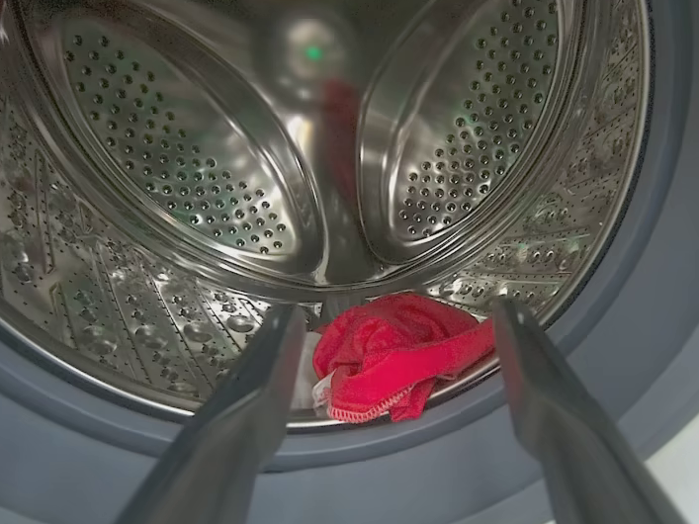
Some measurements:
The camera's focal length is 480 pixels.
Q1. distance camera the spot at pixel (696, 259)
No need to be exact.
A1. Approximately 6 inches.

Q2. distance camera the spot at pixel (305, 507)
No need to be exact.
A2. Approximately 9 inches.

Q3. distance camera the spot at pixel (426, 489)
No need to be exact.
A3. Approximately 9 inches.

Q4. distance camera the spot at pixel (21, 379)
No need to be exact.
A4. Approximately 9 inches.

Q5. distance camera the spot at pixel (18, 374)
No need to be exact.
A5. Approximately 9 inches.

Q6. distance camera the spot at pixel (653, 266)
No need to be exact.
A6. Approximately 7 inches.

